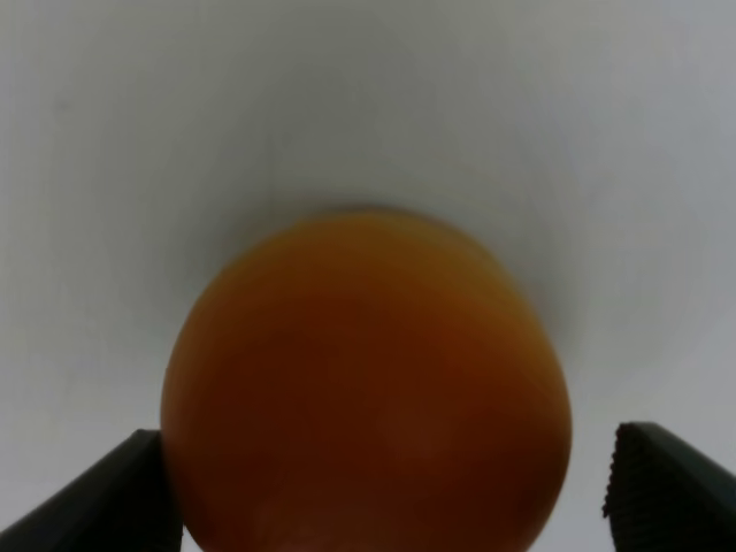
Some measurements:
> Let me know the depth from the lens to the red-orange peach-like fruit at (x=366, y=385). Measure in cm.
About 9.5 centimetres from the camera.
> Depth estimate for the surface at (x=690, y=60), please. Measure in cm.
Its depth is about 10.2 centimetres.
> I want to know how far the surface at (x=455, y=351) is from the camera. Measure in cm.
Approximately 9.8 centimetres.
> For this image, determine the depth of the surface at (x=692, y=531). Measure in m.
Roughly 0.095 metres.
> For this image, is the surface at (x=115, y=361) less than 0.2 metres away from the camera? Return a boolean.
True
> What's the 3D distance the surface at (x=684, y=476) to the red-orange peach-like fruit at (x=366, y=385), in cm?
They're about 4.6 centimetres apart.
